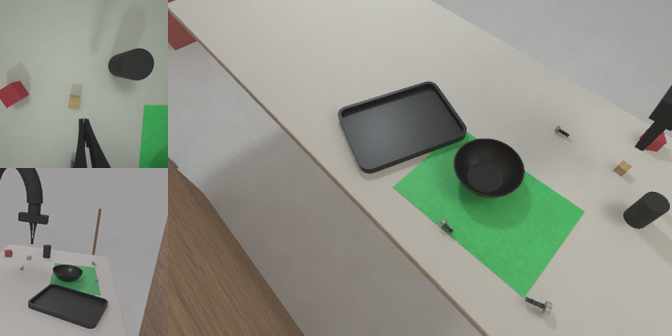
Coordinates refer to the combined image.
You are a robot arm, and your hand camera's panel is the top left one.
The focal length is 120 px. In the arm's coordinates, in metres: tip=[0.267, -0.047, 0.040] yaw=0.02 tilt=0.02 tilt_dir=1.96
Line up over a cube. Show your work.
Cube: at (74, 101)
Going straight down, the gripper lands at: (80, 102)
Gap right in the image ≈ -0.011 m
Gap up in the image ≈ 0.007 m
Image right, in the arm's axes = (cos(yaw), sin(yaw)) = (cos(0.02), sin(0.02)) = (1.000, 0.020)
Image up, in the arm's axes = (-sin(yaw), cos(yaw)) = (-0.020, 1.000)
Move = gap right × image right + gap up × image up = -0.011 × (1.000, 0.020) + 0.007 × (-0.020, 1.000) = (-0.011, 0.007) m
Target = tip + move = (0.267, -0.047) + (-0.011, 0.007) = (0.256, -0.040) m
Distance to move = √((-0.011)² + 0.007²) = 0.013 m
Lined up before moving (within 0.02 m)? 0.013 < 0.02, so yes
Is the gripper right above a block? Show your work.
Block: at (12, 93)
Going straight down, the gripper lands at: (80, 102)
Gap right in the image ≈ -0.112 m
Gap up in the image ≈ 0.024 m
Image right, in the arm's axes = (cos(yaw), sin(yaw)) = (cos(0.02), sin(0.02)) = (1.000, 0.020)
Image up, in the arm's axes = (-sin(yaw), cos(yaw)) = (-0.020, 1.000)
Move = gap right × image right + gap up × image up = -0.112 × (1.000, 0.020) + 0.024 × (-0.020, 1.000) = (-0.112, 0.022) m
Target = tip + move = (0.267, -0.047) + (-0.112, 0.022) = (0.155, -0.025) m
Distance to move = √((-0.112)² + 0.022²) = 0.114 m
Lined up (within 0.02 m)? 0.114 ≥ 0.02, so no
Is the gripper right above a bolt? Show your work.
Bolt: at (72, 162)
Going straight down, the gripper lands at: (80, 102)
Gap right in the image ≈ -0.016 m
Gap up in the image ≈ -0.118 m
Image right, in the arm's axes = (cos(yaw), sin(yaw)) = (cos(0.02), sin(0.02)) = (1.000, 0.020)
Image up, in the arm's axes = (-sin(yaw), cos(yaw)) = (-0.020, 1.000)
Move = gap right × image right + gap up × image up = -0.016 × (1.000, 0.020) + (-0.118) × (-0.020, 1.000) = (-0.014, -0.118) m
Target = tip + move = (0.267, -0.047) + (-0.014, -0.118) = (0.253, -0.165) m
Distance to move = √((-0.014)² + (-0.118)²) = 0.119 m
Lined up (within 0.02 m)? 0.119 ≥ 0.02, so no
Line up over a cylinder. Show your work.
Cylinder: at (132, 64)
Going straight down, the gripper lands at: (80, 102)
Gap right in the image ≈ 0.063 m
Gap up in the image ≈ 0.070 m
Image right, in the arm's axes = (cos(yaw), sin(yaw)) = (cos(0.02), sin(0.02)) = (1.000, 0.020)
Image up, in the arm's axes = (-sin(yaw), cos(yaw)) = (-0.020, 1.000)
Move = gap right × image right + gap up × image up = 0.063 × (1.000, 0.020) + 0.070 × (-0.020, 1.000) = (0.062, 0.071) m
Target = tip + move = (0.267, -0.047) + (0.062, 0.071) = (0.329, 0.024) m
Distance to move = √(0.062² + 0.071²) = 0.094 m
Lined up before moving (within 0.02 m)? 0.094 ≥ 0.02, so no
